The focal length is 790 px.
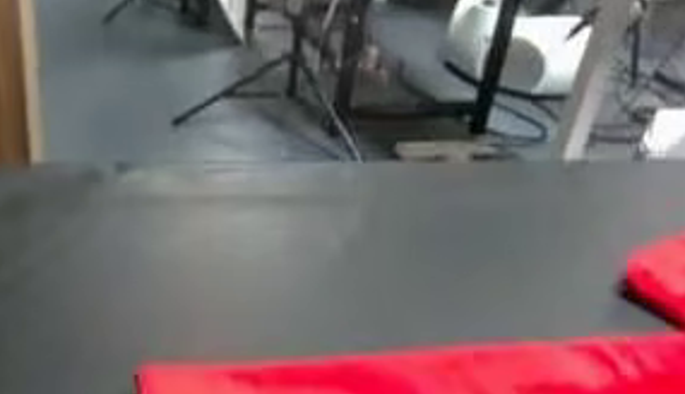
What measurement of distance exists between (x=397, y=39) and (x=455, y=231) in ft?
9.707

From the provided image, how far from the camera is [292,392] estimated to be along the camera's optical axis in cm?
37.8

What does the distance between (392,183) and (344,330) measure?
0.593 ft

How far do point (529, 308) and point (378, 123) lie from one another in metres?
2.160

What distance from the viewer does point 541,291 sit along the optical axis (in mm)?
512

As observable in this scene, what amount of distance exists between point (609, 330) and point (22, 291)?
1.118 ft

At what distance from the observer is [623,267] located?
1.813 feet

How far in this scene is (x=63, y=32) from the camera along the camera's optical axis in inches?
118.56

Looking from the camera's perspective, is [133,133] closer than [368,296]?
No

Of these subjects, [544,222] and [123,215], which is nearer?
[123,215]

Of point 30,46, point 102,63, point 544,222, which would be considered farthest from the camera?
point 102,63

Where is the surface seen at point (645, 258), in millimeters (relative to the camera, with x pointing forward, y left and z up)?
(549, -192, -41)

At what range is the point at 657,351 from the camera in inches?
17.74

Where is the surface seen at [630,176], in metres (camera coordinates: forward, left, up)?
(0.673, -0.224, 0.015)

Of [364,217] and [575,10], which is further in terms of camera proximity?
[575,10]

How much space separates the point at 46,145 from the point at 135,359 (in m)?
2.007

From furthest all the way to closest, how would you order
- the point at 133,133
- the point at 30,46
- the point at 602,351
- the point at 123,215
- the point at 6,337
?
the point at 133,133, the point at 30,46, the point at 123,215, the point at 602,351, the point at 6,337

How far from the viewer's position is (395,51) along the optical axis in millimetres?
3286

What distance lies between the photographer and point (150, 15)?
3298mm

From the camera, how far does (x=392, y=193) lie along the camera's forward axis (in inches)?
23.10

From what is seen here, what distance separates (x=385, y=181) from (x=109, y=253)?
22.4cm

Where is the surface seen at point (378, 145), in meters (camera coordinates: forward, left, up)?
(2.502, -0.101, 0.156)

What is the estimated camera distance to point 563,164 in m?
0.673
